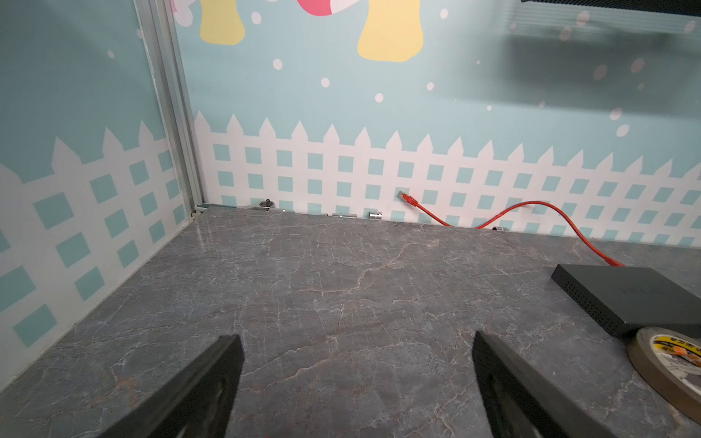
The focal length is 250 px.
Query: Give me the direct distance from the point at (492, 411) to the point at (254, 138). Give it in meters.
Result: Around 0.479 m
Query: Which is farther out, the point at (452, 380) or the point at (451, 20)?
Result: The point at (451, 20)
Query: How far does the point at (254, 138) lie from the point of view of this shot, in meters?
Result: Around 0.456 m
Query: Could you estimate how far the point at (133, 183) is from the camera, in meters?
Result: Around 0.359 m
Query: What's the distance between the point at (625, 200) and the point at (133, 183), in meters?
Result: Around 0.909 m
